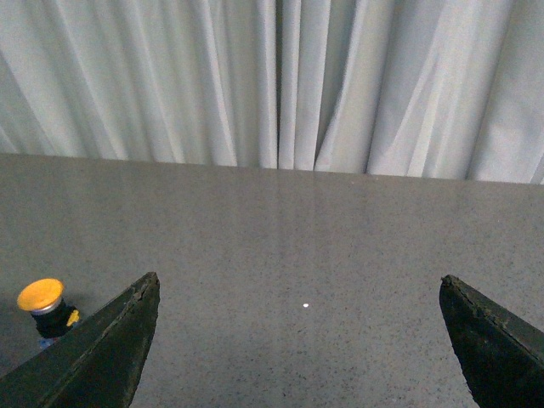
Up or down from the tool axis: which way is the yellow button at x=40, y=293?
For pointing at the yellow button at x=40, y=293, the required vertical shift in the gripper's frame is down.
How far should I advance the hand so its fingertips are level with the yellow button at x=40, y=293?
Only counting the approach direction, the yellow button at x=40, y=293 is forward of the fingertip plane by 15.8 cm.
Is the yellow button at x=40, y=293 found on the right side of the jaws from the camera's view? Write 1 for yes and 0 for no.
0
